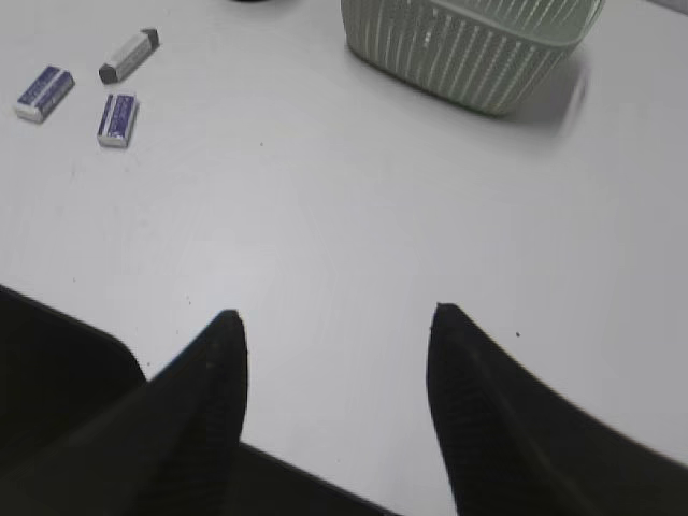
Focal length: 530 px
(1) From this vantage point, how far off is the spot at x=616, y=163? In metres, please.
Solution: It's 0.456 m away.
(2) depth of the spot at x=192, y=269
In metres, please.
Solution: Around 0.361 m.
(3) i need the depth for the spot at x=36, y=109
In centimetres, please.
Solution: Close to 40.2 cm.
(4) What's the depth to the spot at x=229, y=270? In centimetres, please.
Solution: The depth is 36.4 cm.
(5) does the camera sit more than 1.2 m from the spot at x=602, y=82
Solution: no
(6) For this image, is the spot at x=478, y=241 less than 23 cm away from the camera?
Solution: no
